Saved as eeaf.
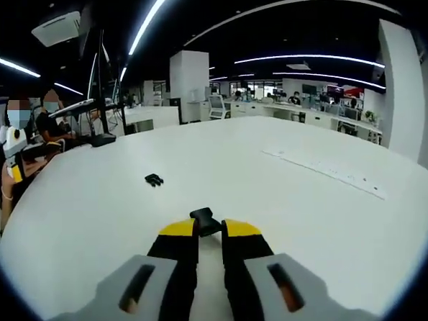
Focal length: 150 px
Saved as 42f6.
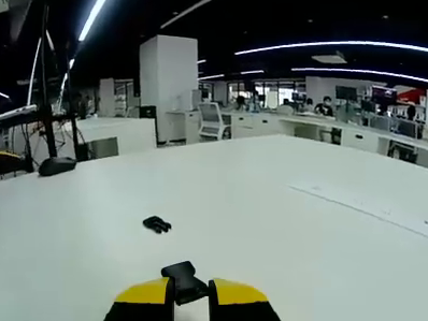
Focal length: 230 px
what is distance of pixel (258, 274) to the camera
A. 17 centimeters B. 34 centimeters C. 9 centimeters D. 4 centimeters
A

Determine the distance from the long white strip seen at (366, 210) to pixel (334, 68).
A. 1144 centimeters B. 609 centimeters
B

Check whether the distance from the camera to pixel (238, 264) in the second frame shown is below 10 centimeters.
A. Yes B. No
B

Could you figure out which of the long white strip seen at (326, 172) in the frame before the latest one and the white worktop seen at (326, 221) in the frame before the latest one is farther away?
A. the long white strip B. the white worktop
A

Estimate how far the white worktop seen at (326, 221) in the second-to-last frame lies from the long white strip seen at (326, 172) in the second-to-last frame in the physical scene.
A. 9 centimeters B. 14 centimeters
B

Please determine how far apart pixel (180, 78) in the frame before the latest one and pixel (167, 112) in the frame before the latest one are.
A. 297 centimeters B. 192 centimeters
A

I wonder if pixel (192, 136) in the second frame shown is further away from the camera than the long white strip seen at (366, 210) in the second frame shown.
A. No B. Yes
B

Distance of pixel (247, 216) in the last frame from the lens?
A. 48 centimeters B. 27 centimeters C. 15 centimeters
B

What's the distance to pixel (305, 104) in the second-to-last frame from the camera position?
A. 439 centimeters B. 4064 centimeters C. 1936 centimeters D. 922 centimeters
A

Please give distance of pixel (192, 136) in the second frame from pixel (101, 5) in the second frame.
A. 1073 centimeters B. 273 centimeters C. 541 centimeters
B

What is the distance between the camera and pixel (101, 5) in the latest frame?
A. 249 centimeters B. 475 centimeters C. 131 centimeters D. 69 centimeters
A

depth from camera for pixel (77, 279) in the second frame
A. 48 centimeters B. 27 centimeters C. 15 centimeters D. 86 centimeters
C

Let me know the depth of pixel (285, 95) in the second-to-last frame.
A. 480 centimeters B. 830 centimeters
A

